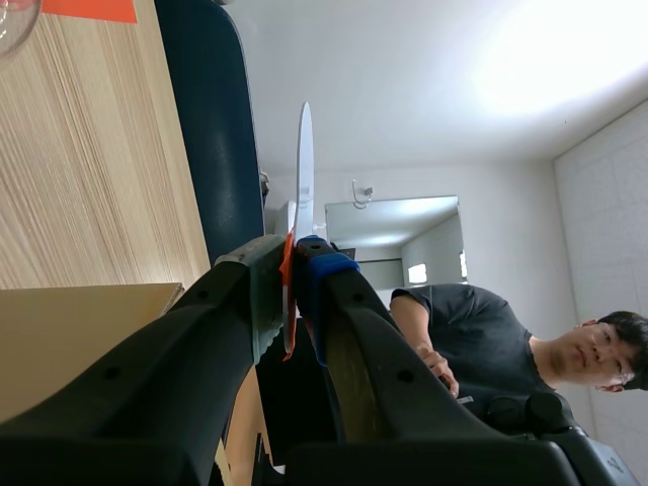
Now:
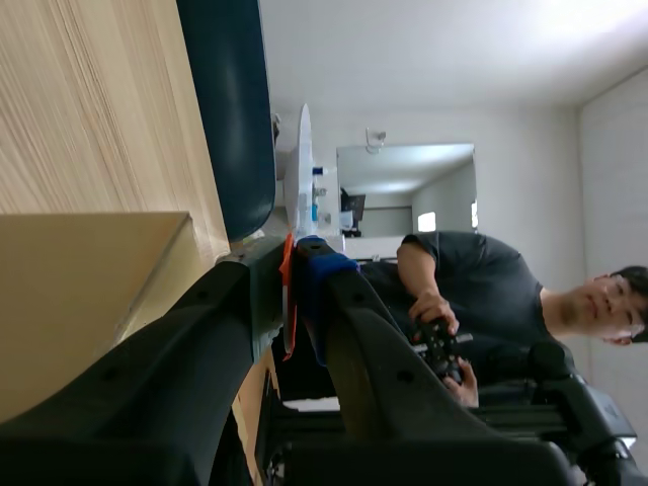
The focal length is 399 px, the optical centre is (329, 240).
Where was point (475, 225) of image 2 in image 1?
[464, 275]
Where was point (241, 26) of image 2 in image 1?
[231, 102]
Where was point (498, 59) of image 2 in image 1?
[474, 118]
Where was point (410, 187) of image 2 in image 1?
[399, 240]
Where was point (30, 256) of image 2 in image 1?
[35, 333]
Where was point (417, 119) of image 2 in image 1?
[402, 175]
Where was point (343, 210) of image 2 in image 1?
hidden
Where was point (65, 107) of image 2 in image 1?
[68, 187]
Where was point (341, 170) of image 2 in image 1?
[330, 225]
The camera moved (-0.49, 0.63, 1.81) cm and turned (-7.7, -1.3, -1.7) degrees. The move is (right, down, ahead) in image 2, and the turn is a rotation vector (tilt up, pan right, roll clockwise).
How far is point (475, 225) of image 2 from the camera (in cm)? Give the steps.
Same point in image 1: (464, 275)
Lens distortion: small
With the camera's turn undone = (464, 275) rotated by (7.7, 1.3, 1.7) degrees = (473, 225)
Parallax in x = 473 - 475 = -2 px, too small to triangulate
Depth ~ 281.2 cm
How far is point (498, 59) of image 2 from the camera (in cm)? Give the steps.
Same point in image 1: (474, 118)
Lens distortion: small
With the camera's turn undone = (474, 118) rotated by (7.7, 1.3, 1.7) degrees = (497, 60)
Parallax in x = 497 - 498 = -1 px, too small to triangulate
Depth ~ 210.6 cm
